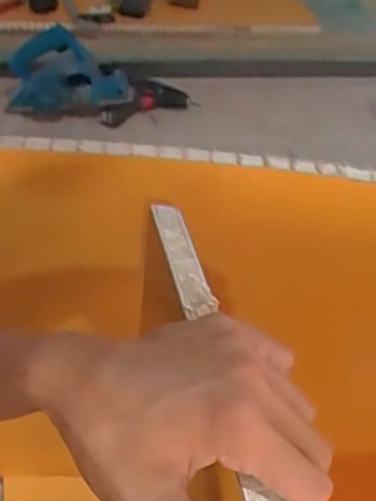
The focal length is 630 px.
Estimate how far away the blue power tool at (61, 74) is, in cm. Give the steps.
Opposite edges: (12, 95), (131, 95)
Physical span parallel to the image plane ≈ 27.3 cm
Apparent span = 131 - 12 = 119 px
Depth = focal length · physical span / apparent span = 630 · 27.3 / 119 = 144.5 cm
